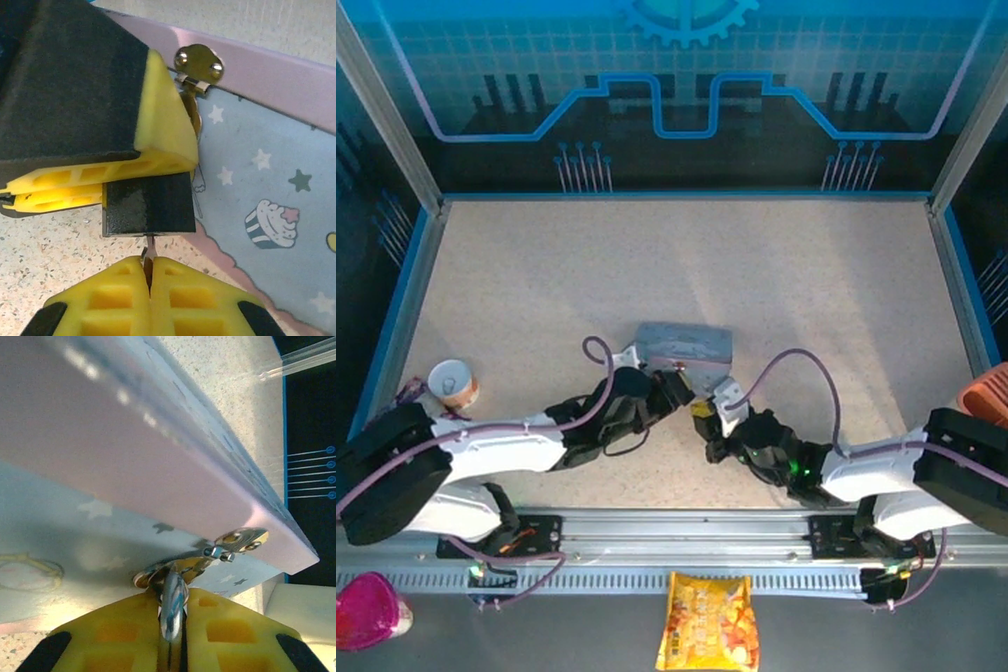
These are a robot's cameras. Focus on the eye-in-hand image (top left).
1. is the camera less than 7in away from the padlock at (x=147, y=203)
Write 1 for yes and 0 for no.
1
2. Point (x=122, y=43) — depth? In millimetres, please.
76mm
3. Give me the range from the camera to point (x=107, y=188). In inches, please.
3.5in
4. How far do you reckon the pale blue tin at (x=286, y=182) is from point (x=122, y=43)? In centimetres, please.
6.8cm
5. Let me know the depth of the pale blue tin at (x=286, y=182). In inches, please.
3.7in
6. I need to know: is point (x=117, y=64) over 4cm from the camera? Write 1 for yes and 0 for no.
1
